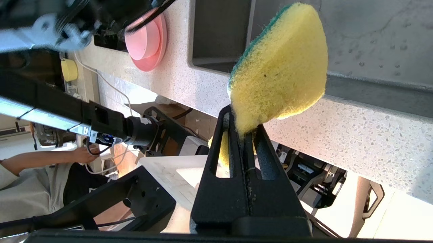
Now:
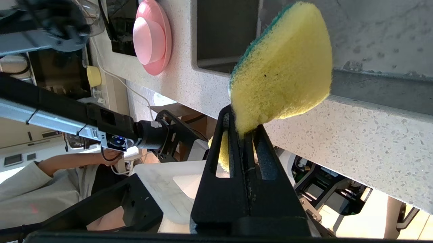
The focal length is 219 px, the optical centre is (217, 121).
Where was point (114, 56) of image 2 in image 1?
[96, 50]
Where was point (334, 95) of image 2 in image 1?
[327, 94]
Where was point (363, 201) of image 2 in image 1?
[334, 195]
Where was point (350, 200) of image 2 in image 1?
[322, 194]
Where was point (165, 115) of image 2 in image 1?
[154, 112]
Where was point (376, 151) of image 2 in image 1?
[363, 143]
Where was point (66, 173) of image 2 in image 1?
[34, 173]
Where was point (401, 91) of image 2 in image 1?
[379, 93]
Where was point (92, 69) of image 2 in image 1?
[69, 62]
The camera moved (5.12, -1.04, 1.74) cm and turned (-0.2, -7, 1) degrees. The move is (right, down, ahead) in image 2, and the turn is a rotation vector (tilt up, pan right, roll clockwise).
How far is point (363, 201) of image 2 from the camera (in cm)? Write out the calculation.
In image 1: (334, 195)
Lens distortion: small
With the camera's turn undone = (334, 195) rotated by (0.2, 7, -1) degrees = (372, 197)
Shift in x = 372 - 363 = 9 px, too small to triangulate
Depth ≈ 89.6 cm
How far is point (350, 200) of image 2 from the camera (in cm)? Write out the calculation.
In image 1: (322, 194)
Lens distortion: small
With the camera's turn undone = (322, 194) rotated by (0.2, 7, -1) degrees = (358, 196)
Shift in x = 358 - 350 = 8 px, too small to triangulate
Depth ≈ 100.6 cm
